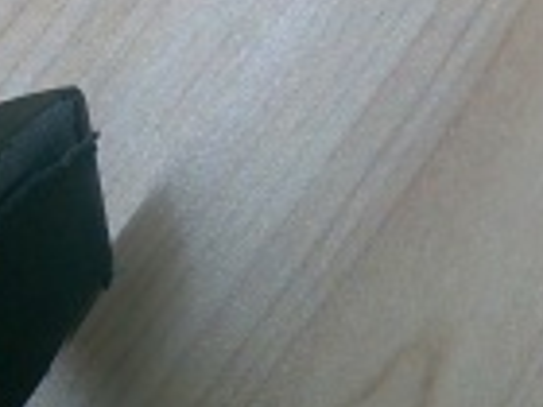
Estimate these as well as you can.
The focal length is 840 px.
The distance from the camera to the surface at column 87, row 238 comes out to 9 cm.
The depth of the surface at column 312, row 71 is 11 cm.
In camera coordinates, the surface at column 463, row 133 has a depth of 10 cm.
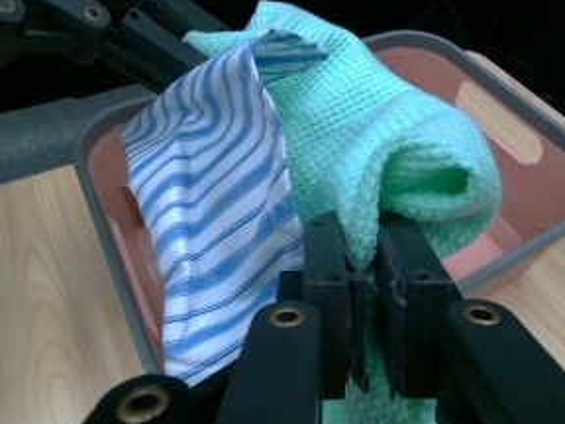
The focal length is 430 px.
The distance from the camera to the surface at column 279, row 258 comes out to 12 cm.
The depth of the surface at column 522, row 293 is 28 cm.
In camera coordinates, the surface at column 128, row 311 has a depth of 18 cm.
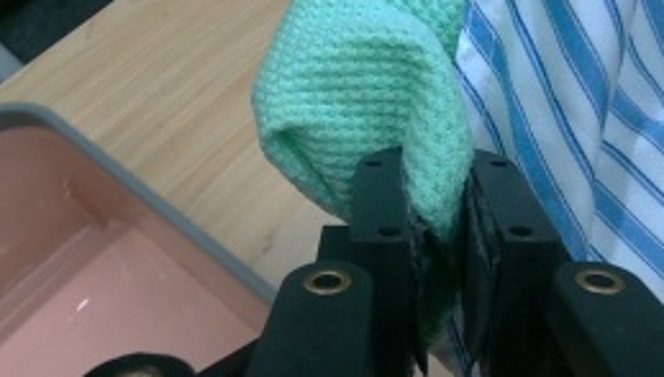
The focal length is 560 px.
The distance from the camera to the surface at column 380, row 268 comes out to 8 cm.
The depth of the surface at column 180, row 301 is 28 cm.
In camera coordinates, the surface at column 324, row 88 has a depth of 9 cm.
